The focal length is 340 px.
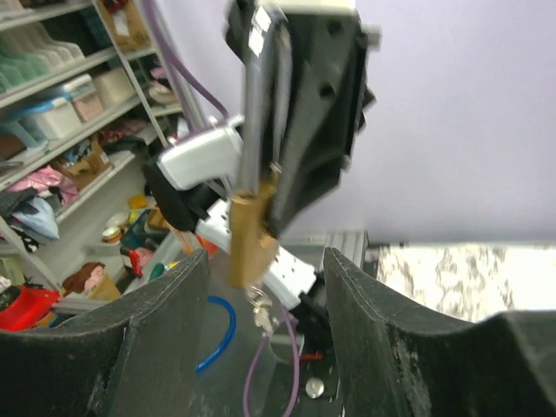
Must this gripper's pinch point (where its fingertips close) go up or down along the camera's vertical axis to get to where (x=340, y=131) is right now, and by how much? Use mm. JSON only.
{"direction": "up", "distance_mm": 68}

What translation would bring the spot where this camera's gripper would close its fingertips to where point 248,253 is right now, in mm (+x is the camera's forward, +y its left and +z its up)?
(12, 9, -1)

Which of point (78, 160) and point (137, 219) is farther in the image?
point (137, 219)

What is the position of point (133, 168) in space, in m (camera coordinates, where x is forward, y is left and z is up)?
(2.718, 1.176, 0.338)

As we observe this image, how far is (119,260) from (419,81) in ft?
6.757

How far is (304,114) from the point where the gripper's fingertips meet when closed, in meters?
0.079

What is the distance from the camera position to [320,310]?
507 millimetres

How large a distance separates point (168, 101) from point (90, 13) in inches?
28.36

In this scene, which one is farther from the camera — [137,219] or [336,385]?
[137,219]

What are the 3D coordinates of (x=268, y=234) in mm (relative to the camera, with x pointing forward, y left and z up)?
(174, 6, -13)

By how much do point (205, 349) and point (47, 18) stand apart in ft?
7.813

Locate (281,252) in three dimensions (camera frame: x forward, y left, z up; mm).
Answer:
(537, -1, -66)

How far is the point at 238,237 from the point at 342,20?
125 mm

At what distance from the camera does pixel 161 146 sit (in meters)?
2.633

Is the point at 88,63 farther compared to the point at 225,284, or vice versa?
the point at 88,63

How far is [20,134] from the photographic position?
1858 millimetres

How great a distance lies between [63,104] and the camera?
1.932m

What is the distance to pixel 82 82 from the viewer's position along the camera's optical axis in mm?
2068

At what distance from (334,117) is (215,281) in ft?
2.204

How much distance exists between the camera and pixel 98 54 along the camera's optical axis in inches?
86.47

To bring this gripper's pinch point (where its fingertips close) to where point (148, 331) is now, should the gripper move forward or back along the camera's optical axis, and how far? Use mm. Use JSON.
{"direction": "back", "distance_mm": 72}

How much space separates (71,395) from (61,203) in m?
2.156

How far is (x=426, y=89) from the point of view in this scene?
1.873 ft

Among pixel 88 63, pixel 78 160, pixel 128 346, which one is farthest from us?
pixel 88 63

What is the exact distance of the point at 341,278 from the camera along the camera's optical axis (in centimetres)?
10.5

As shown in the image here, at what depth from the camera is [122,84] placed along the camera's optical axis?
2380mm

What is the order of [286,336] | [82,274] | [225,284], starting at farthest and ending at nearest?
[82,274] → [225,284] → [286,336]
